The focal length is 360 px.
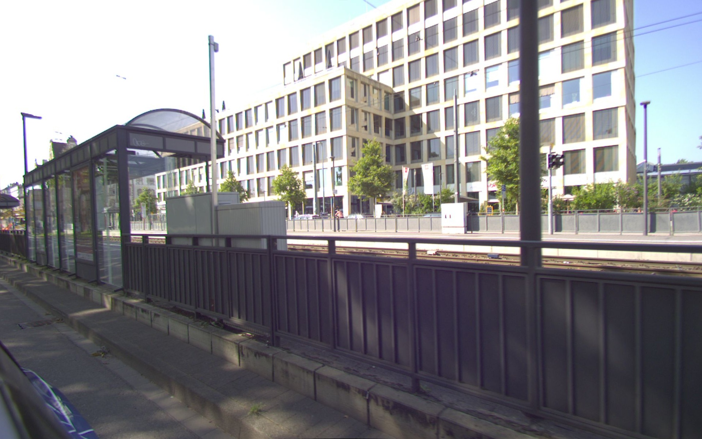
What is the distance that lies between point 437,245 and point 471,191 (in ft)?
116

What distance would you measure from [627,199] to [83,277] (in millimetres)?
34645

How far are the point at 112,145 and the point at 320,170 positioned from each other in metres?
43.7

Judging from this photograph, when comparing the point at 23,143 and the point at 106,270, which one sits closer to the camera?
the point at 106,270

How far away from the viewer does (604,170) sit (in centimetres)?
3756

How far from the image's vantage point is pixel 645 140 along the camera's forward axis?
12875 millimetres

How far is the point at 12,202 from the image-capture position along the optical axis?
868 inches

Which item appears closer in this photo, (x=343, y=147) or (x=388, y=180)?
(x=388, y=180)

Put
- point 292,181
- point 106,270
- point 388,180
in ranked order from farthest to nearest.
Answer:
point 292,181 → point 388,180 → point 106,270

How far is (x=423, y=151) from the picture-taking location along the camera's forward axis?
50.8 m

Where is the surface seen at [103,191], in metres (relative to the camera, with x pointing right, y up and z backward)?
(-4.07, 0.44, -6.12)

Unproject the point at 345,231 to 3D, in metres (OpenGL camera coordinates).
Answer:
(0.00, -0.09, -2.58)

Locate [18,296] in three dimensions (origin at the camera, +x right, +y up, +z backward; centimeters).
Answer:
(-689, -161, -769)

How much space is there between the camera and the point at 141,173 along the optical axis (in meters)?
9.61

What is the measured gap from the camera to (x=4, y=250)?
1406 cm

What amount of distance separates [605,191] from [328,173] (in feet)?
98.5

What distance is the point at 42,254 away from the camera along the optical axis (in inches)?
371

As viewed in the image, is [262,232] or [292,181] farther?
[292,181]

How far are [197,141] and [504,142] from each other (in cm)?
2507

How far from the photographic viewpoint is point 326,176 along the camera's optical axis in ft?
159

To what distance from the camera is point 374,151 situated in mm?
34820

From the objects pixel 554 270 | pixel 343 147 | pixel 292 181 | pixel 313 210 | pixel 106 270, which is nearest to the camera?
pixel 106 270

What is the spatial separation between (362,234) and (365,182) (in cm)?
3121
